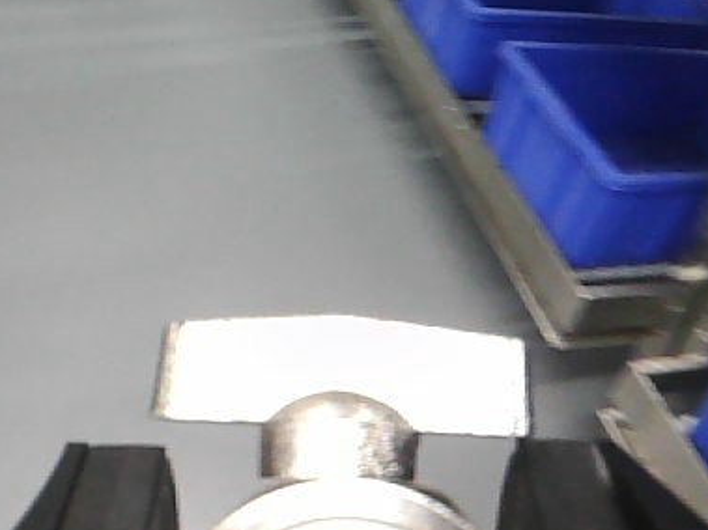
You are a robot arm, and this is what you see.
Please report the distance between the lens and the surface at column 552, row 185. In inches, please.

I'd say 52.3 in.

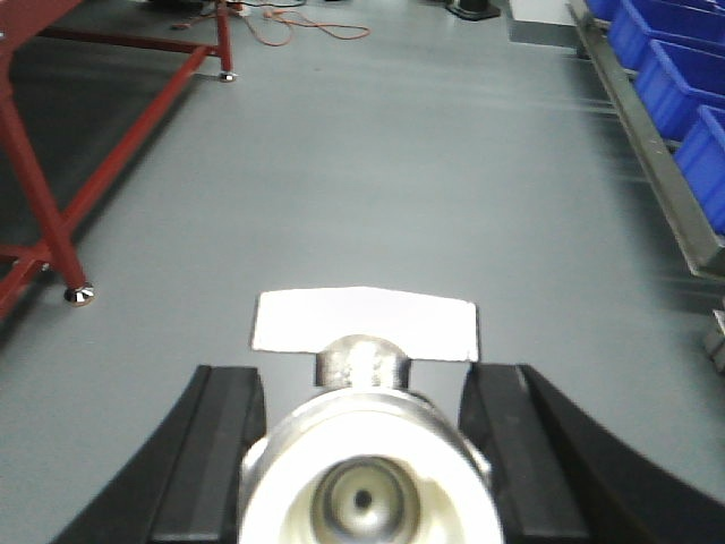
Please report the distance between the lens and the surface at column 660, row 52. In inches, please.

I'd say 68.1 in.

